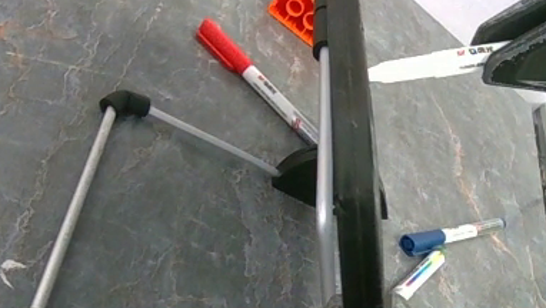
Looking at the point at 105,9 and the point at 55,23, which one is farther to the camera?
the point at 105,9

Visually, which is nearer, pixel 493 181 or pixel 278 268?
pixel 278 268

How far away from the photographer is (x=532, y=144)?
67.2 cm

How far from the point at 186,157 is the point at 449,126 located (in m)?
0.309

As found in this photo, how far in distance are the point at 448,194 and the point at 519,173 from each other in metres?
0.159

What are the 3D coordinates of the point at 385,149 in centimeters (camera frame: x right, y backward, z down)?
(8.6, -46.9, -0.4)

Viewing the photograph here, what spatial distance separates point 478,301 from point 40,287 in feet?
0.922

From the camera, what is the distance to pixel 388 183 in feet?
1.436

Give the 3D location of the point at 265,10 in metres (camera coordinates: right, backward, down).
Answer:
(-0.003, -0.498, -0.109)

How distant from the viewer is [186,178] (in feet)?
1.081

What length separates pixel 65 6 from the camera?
1.202 feet

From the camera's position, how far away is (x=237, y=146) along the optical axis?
37.0cm

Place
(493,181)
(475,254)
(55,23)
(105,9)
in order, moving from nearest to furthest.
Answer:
(55,23)
(105,9)
(475,254)
(493,181)

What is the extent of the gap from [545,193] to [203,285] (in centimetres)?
45.3

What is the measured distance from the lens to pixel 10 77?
31.1 cm

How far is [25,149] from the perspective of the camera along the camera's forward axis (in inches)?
11.34

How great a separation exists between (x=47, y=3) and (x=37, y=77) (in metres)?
0.059

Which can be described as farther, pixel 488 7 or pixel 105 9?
pixel 488 7

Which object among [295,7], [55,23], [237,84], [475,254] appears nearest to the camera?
[55,23]

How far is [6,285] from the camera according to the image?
242mm

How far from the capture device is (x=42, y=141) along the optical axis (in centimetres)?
29.6

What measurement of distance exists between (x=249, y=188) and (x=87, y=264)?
10.9 centimetres

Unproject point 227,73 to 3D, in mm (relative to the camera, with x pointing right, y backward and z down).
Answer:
(-26, -414, -50)
